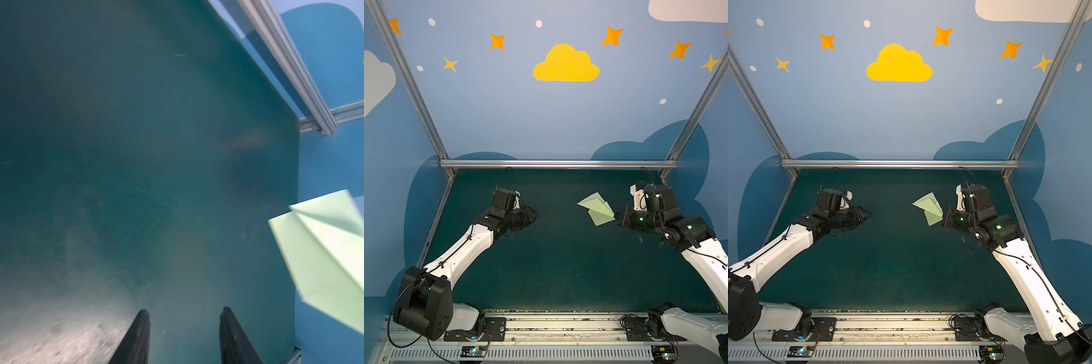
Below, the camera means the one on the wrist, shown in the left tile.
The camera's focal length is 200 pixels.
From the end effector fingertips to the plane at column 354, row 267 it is 22.3cm.
